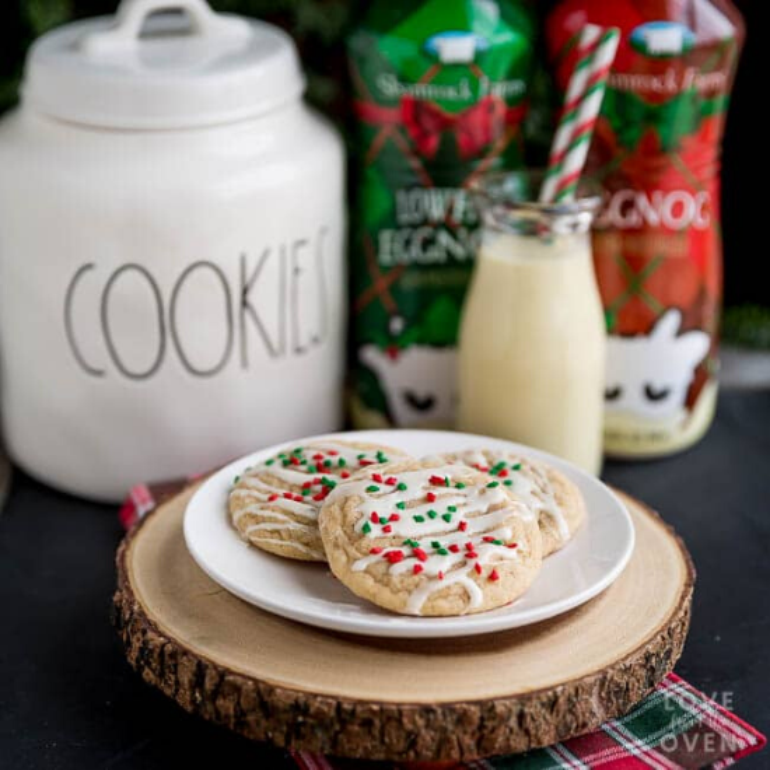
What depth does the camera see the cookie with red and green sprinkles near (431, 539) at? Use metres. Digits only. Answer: 0.695
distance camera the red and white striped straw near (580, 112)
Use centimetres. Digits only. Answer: 82.6
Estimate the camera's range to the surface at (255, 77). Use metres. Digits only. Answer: 0.830
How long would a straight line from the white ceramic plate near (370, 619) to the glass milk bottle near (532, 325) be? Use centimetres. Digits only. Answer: 21.6
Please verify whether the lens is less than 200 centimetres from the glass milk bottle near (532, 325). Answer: yes
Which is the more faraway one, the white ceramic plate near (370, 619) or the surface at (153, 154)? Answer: surface at (153, 154)
